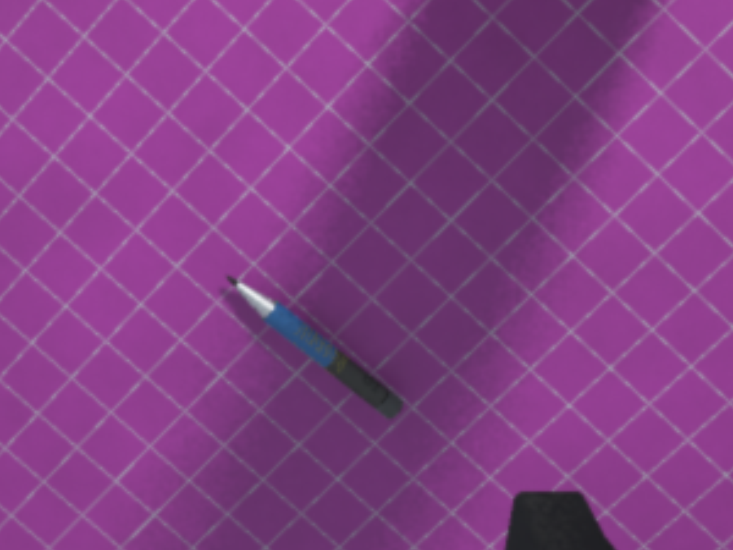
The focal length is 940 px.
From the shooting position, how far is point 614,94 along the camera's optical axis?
1.269 feet

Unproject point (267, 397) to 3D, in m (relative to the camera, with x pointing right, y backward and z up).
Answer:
(-0.043, -0.410, -0.052)

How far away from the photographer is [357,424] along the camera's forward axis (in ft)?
1.369

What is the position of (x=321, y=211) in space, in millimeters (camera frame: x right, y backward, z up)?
(-19, -389, 26)

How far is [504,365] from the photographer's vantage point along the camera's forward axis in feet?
1.362

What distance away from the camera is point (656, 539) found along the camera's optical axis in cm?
44.3

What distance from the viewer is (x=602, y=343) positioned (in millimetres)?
416

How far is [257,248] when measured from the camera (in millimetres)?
391

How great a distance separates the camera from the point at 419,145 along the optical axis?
38.5cm

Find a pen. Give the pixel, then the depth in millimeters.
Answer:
(321, 350), 396 millimeters

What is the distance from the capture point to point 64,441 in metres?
0.408
